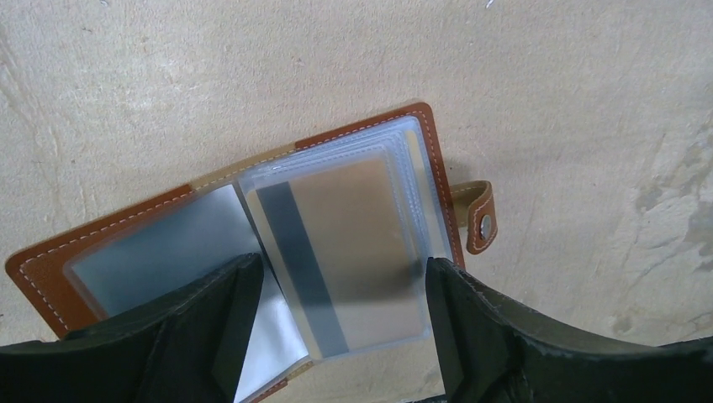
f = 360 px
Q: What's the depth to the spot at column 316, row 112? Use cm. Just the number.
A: 14.7
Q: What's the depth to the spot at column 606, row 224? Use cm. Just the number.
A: 19.1
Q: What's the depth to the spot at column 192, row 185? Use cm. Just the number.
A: 14.7
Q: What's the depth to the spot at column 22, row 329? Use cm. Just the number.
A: 15.5
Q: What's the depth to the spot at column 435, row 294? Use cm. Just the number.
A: 13.2
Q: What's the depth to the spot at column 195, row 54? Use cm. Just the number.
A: 13.3
